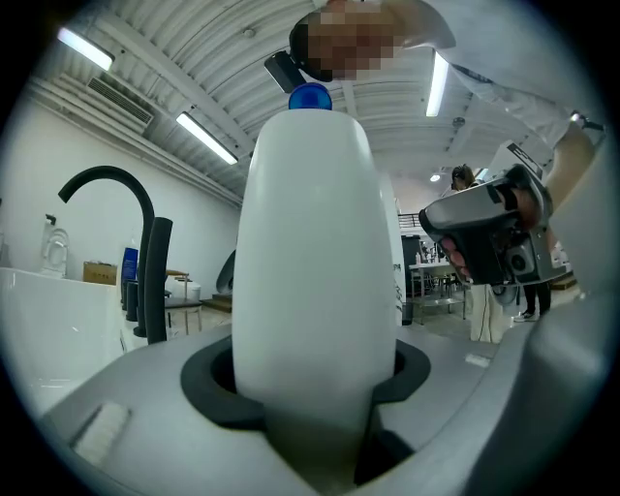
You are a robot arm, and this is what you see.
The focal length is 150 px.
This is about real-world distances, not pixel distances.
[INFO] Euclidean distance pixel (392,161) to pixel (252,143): 2.53 metres
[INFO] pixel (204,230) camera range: 2.83 metres
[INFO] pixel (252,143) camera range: 2.07 metres
